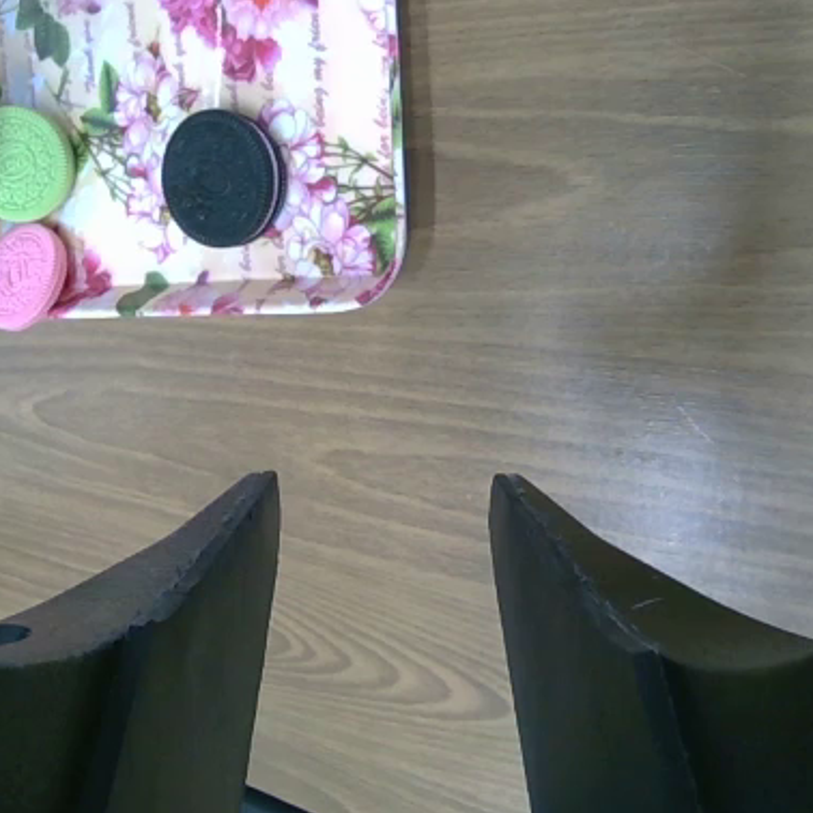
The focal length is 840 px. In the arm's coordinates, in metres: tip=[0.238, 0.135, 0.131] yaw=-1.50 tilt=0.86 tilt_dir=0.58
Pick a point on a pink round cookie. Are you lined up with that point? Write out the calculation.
Pink round cookie: at (24, 269)
Spot straight below the gripper: (579, 363)
Error right in the image: about -0.220 m
Error up in the image: about 0.025 m
Image right, in the arm's axes = (cos(yaw), sin(yaw)) = (cos(-1.50), sin(-1.50)) = (0.071, -0.997)
Image up, in the arm's axes = (-sin(yaw), cos(yaw)) = (0.997, 0.071)
Move = error right * image right + error up * image up = -0.220 * (0.071, -0.997) + 0.025 * (0.997, 0.071) = (0.009, 0.221) m
Goal = tip + move = (0.238, 0.135) + (0.009, 0.221) = (0.247, 0.356) m
Length of the move = sqrt(0.009^2 + 0.221^2) = 0.221 m
Lined up (within 0.02 m)? 0.221 >= 0.02, so no
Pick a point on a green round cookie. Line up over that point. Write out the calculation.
Green round cookie: at (16, 153)
Spot straight below the gripper: (579, 363)
Error right in the image: about -0.217 m
Error up in the image: about 0.069 m
Image right, in the arm's axes = (cos(yaw), sin(yaw)) = (cos(-1.50), sin(-1.50)) = (0.071, -0.997)
Image up, in the arm's axes = (-sin(yaw), cos(yaw)) = (0.997, 0.071)
Move = error right * image right + error up * image up = -0.217 * (0.071, -0.997) + 0.069 * (0.997, 0.071) = (0.053, 0.221) m
Goal = tip + move = (0.238, 0.135) + (0.053, 0.221) = (0.291, 0.356) m
Length of the move = sqrt(0.053^2 + 0.221^2) = 0.227 m
Lined up before the move (within 0.02 m)? 0.227 >= 0.02, so no
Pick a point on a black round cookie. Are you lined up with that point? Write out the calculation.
Black round cookie: at (220, 164)
Spot straight below the gripper: (579, 363)
Error right in the image: about -0.118 m
Error up in the image: about 0.061 m
Image right, in the arm's axes = (cos(yaw), sin(yaw)) = (cos(-1.50), sin(-1.50)) = (0.071, -0.997)
Image up, in the arm's axes = (-sin(yaw), cos(yaw)) = (0.997, 0.071)
Move = error right * image right + error up * image up = -0.118 * (0.071, -0.997) + 0.061 * (0.997, 0.071) = (0.052, 0.122) m
Goal = tip + move = (0.238, 0.135) + (0.052, 0.122) = (0.290, 0.257) m
Length of the move = sqrt(0.052^2 + 0.122^2) = 0.133 m
Lined up (within 0.02 m)? 0.133 >= 0.02, so no
